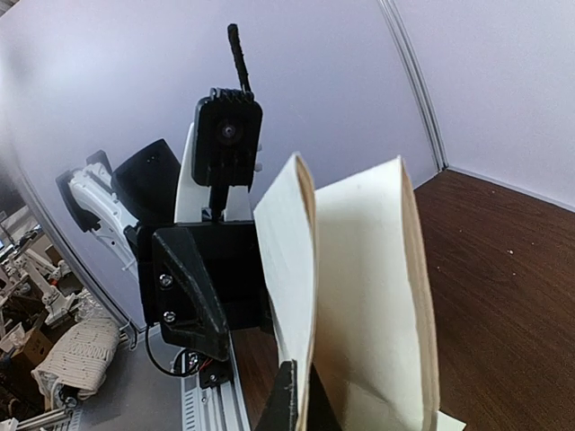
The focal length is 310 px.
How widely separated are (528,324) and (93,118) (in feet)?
2.887

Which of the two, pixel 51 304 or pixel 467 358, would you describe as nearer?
pixel 467 358

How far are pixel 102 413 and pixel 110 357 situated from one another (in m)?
0.157

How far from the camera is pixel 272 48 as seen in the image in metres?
0.620

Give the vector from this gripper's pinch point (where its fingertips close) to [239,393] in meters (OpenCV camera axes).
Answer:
(-0.091, 0.252, 0.360)

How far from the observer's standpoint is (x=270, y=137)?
26.86 inches

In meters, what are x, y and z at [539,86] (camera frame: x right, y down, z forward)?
(0.465, -0.239, 0.406)

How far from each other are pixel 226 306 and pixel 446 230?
0.544 meters

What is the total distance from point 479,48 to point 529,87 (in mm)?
139

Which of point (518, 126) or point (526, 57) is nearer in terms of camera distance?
point (526, 57)

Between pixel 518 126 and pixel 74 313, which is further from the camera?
pixel 74 313

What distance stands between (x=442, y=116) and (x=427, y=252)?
0.411 m

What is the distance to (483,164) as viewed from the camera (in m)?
0.668

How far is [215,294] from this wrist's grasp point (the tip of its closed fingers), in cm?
4.6

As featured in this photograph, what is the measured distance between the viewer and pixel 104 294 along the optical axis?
0.668m

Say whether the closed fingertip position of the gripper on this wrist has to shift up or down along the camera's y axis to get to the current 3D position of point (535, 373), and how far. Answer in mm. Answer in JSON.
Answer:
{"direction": "down", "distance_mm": 148}

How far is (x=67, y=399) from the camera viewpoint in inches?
19.99

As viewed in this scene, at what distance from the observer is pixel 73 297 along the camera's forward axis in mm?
1092

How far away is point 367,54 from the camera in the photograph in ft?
2.255

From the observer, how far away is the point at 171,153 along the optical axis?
9.39 inches

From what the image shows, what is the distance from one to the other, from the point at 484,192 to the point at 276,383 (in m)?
0.715

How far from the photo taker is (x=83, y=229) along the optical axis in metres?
0.420

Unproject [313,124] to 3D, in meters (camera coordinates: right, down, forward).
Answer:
(0.050, -0.211, 0.702)

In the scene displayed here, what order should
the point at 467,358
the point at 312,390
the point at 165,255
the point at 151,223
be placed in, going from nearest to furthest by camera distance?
1. the point at 312,390
2. the point at 165,255
3. the point at 151,223
4. the point at 467,358

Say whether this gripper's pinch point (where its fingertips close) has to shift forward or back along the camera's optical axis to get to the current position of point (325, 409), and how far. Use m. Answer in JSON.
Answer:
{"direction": "back", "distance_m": 0.028}

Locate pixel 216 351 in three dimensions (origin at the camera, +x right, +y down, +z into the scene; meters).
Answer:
(-0.028, 0.052, 0.106)

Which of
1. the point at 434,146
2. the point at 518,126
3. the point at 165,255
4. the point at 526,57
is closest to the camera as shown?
the point at 165,255
